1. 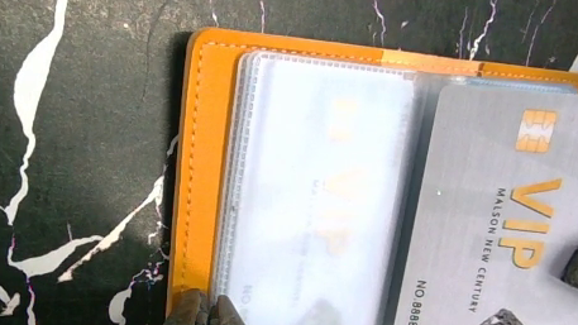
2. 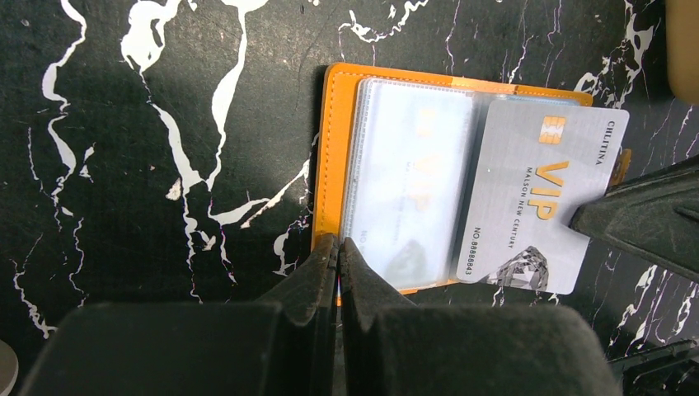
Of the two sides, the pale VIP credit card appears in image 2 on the right.
